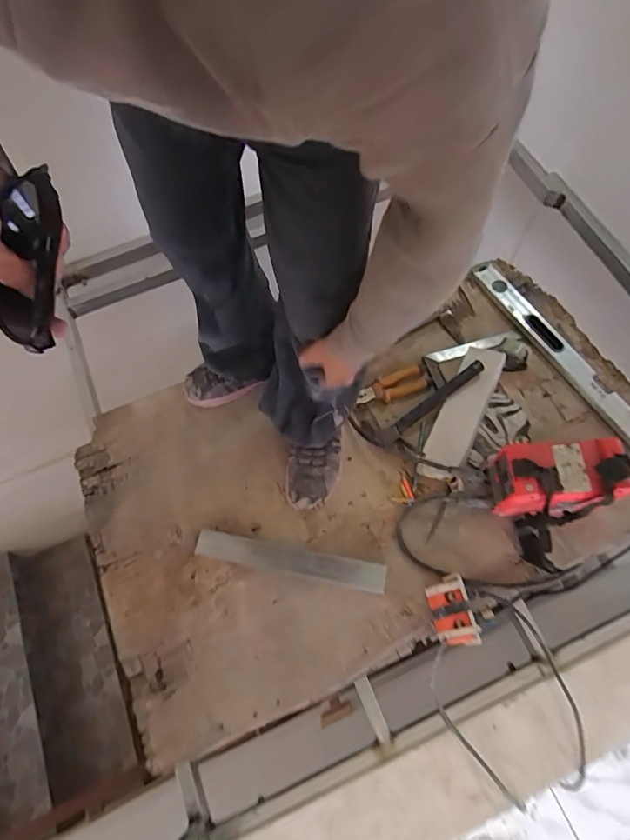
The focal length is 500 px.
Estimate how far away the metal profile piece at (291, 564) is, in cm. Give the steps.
Edge pixels: (197, 540), (386, 580)
Actual size parallel to the image plane ≈ 36.5 cm
Apparent size = √((386 − 197)² + (580 − 540)²) = 193 px
Depth = focal length × actual size / apparent size = 500 × 36.5 / 193 = 94.6 cm
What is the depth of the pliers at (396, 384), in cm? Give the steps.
Edge pixels: (356, 402), (425, 374)
Actual size parallel to the image plane ≈ 15.9 cm
Apparent size = √((425 − 356)² + (402 − 374)²) = 74 px
Depth = focal length × actual size / apparent size = 500 × 15.9 / 74 = 107.4 cm
